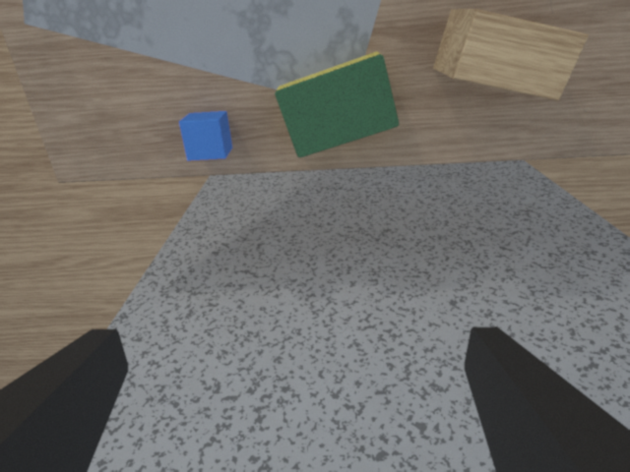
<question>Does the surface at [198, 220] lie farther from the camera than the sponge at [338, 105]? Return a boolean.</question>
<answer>true</answer>
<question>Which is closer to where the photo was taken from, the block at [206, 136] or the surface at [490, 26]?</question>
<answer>the surface at [490, 26]</answer>
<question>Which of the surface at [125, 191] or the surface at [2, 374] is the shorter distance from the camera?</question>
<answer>the surface at [125, 191]</answer>
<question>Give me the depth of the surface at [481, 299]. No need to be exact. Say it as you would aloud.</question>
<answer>fifty-three centimetres</answer>
